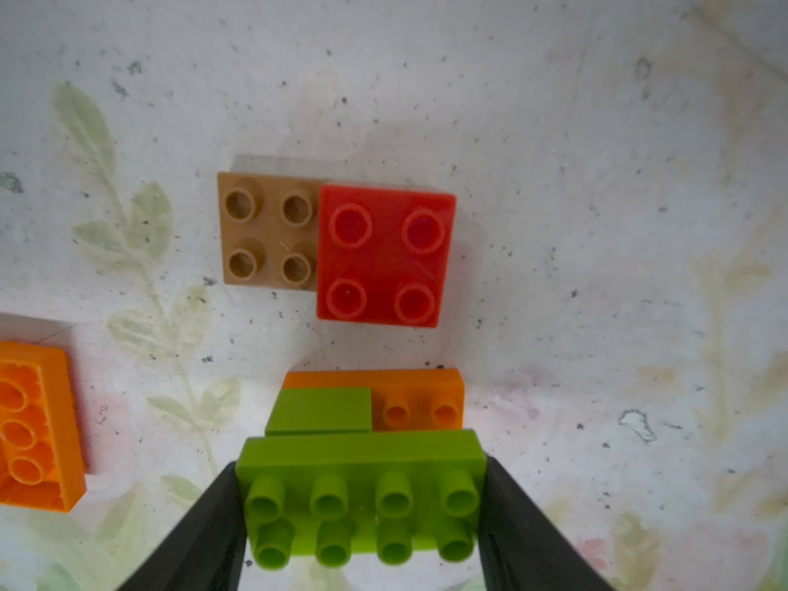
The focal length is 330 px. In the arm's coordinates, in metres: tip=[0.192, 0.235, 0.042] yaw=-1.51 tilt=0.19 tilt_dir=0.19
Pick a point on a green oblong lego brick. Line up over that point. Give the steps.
Green oblong lego brick: at (363, 505)
Spot straight below the gripper: (359, 478)
Gap right in the image ≈ 0.001 m
Gap up in the image ≈ 0.002 m
Image right, in the arm's axes = (cos(yaw), sin(yaw)) = (cos(-1.51), sin(-1.51)) = (0.061, -0.998)
Image up, in the arm's axes = (-sin(yaw), cos(yaw)) = (0.998, 0.061)
Move = gap right * image right + gap up * image up = 0.001 * (0.061, -0.998) + 0.002 * (0.998, 0.061) = (0.002, -0.001) m
New position = tip + move = (0.192, 0.235) + (0.002, -0.001) = (0.194, 0.234) m
Distance to move = sqrt(0.002^2 + (-0.001)^2) = 0.002 m
Lined up before the move (within 0.02 m)? 0.002 < 0.02, so yes
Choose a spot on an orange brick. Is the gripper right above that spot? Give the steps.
Orange brick: at (420, 396)
Spot straight below the gripper: (359, 478)
Gap right in the image ≈ 0.020 m
Gap up in the image ≈ 0.012 m
Image right, in the arm's axes = (cos(yaw), sin(yaw)) = (cos(-1.51), sin(-1.51)) = (0.061, -0.998)
Image up, in the arm's axes = (-sin(yaw), cos(yaw)) = (0.998, 0.061)
Move = gap right * image right + gap up * image up = 0.020 * (0.061, -0.998) + 0.012 * (0.998, 0.061) = (0.013, -0.019) m
New position = tip + move = (0.192, 0.235) + (0.013, -0.019) = (0.205, 0.216) m
Distance to move = sqrt(0.013^2 + (-0.019)^2) = 0.023 m
Lined up (within 0.02 m)? 0.023 >= 0.02, so no
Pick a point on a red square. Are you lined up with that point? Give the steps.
Red square: at (384, 256)
Spot straight below the gripper: (359, 478)
Gap right in the image ≈ 0.006 m
Gap up in the image ≈ 0.061 m
Image right, in the arm's axes = (cos(yaw), sin(yaw)) = (cos(-1.51), sin(-1.51)) = (0.061, -0.998)
Image up, in the arm's axes = (-sin(yaw), cos(yaw)) = (0.998, 0.061)
Move = gap right * image right + gap up * image up = 0.006 * (0.061, -0.998) + 0.061 * (0.998, 0.061) = (0.061, -0.002) m
New position = tip + move = (0.192, 0.235) + (0.061, -0.002) = (0.253, 0.233) m
Distance to move = sqrt(0.061^2 + (-0.002)^2) = 0.061 m
Lined up (within 0.02 m)? 0.061 >= 0.02, so no
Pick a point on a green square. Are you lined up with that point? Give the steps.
Green square: at (319, 411)
Spot straight below the gripper: (359, 478)
Gap right in the image ≈ -0.012 m
Gap up in the image ≈ 0.014 m
Image right, in the arm's axes = (cos(yaw), sin(yaw)) = (cos(-1.51), sin(-1.51)) = (0.061, -0.998)
Image up, in the arm's axes = (-sin(yaw), cos(yaw)) = (0.998, 0.061)
Move = gap right * image right + gap up * image up = -0.012 * (0.061, -0.998) + 0.014 * (0.998, 0.061) = (0.013, 0.013) m
New position = tip + move = (0.192, 0.235) + (0.013, 0.013) = (0.205, 0.248) m
Distance to move = sqrt(0.013^2 + 0.013^2) = 0.018 m
Lined up (within 0.02 m)? 0.018 < 0.02, so yes
